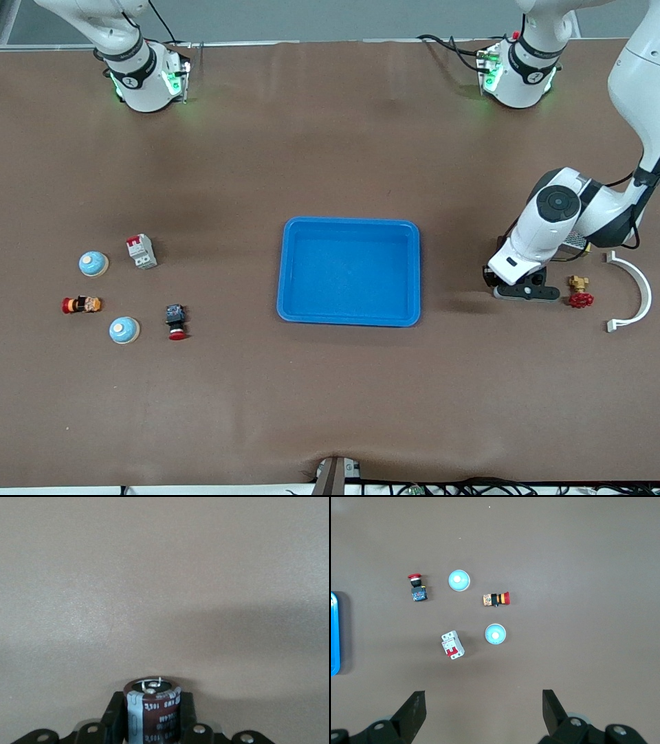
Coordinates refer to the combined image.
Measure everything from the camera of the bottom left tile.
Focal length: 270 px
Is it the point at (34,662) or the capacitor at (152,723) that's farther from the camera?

The point at (34,662) is further away.

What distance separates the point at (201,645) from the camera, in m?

It's about 0.165 m away.

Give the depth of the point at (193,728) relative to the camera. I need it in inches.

Maybe 4.7 in.

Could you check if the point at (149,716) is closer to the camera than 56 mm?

No

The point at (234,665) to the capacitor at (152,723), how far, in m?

approx 0.060 m

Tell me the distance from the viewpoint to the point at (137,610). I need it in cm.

Maybe 17.0 cm.

